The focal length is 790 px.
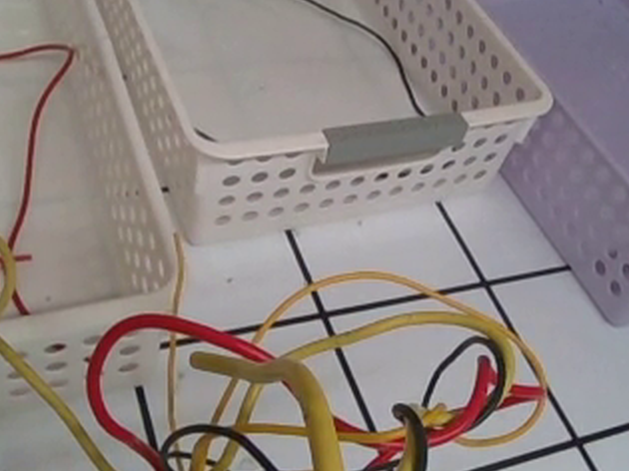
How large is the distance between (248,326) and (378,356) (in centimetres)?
6.7

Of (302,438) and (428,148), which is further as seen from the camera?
(428,148)

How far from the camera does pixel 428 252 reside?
45.3 cm

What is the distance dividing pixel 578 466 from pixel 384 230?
0.536 ft

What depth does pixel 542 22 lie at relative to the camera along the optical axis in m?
0.639

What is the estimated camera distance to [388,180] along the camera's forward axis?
43.1 cm

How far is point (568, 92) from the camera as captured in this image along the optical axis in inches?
22.96

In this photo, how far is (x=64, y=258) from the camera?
396mm

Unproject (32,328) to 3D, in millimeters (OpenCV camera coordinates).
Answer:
(-100, 33, 283)

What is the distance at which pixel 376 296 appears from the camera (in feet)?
1.393

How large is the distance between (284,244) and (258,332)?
6.2 cm

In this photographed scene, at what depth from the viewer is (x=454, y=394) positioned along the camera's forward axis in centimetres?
39.4

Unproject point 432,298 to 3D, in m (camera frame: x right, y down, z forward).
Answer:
(0.064, 0.034, 0.431)

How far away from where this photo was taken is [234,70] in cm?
52.0

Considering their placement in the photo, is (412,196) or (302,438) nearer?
(302,438)

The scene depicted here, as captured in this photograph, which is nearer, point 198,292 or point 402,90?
point 198,292

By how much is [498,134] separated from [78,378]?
25.1 cm
